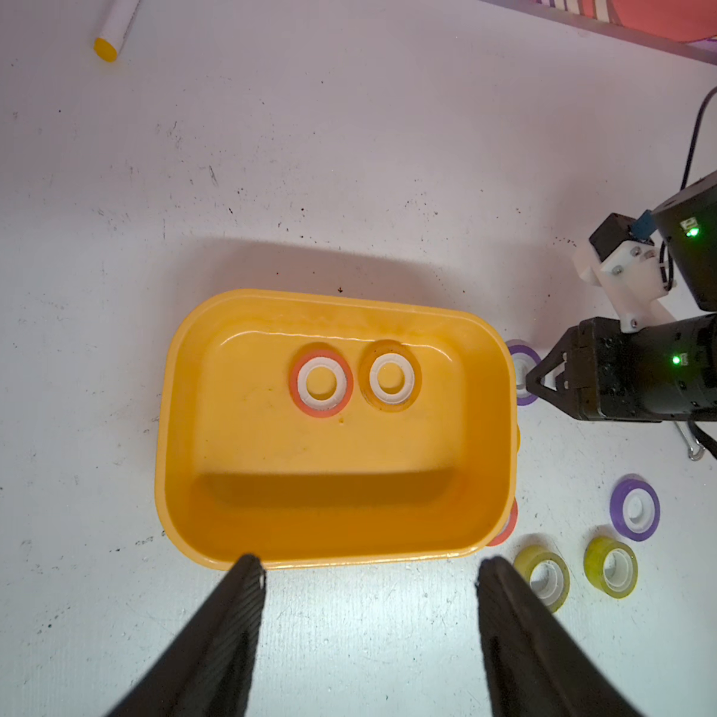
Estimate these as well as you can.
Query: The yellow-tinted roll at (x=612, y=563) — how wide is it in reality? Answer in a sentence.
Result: Width-wise, the yellow-tinted roll at (x=612, y=563) comes in at 2.0 inches.
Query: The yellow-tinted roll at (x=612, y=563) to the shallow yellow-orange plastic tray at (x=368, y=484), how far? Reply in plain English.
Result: Straight-line distance, the yellow-tinted roll at (x=612, y=563) to the shallow yellow-orange plastic tray at (x=368, y=484): 9.6 inches.
